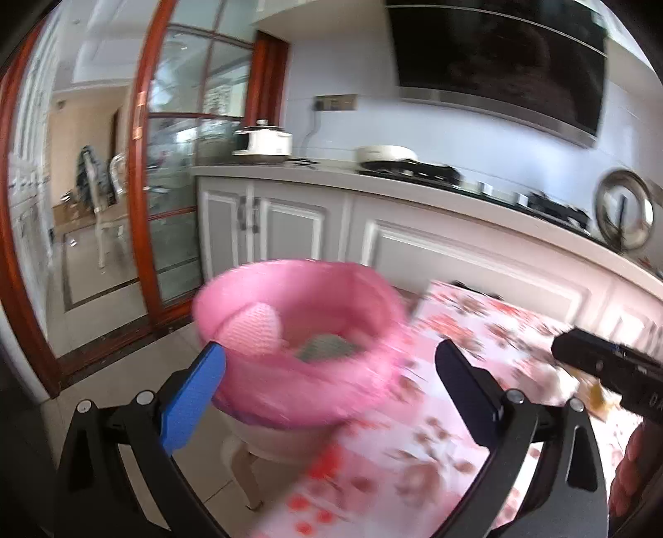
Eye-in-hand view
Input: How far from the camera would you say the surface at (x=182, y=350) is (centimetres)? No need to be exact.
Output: ~103 cm
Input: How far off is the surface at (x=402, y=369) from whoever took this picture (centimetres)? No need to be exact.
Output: ~30 cm
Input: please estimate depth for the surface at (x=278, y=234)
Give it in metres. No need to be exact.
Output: ~0.83 m
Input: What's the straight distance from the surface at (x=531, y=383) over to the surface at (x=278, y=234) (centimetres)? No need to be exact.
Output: ~79 cm
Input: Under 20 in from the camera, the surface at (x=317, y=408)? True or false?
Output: true
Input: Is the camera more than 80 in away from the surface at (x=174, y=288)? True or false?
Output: false
